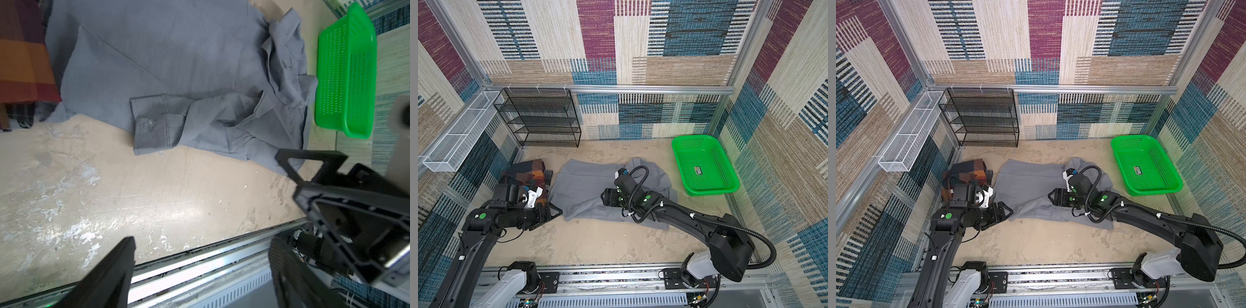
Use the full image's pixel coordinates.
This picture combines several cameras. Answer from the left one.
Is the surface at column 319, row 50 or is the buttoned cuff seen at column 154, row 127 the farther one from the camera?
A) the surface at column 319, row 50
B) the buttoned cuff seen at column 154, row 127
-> A
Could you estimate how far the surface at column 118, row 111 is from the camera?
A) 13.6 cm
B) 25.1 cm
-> B
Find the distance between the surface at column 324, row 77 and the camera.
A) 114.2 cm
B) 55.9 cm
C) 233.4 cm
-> B
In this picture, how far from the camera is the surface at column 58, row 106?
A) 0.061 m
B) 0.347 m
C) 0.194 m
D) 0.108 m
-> C
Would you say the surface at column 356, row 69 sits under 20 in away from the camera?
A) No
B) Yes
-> A
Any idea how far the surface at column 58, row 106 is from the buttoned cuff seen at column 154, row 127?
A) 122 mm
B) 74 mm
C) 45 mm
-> A
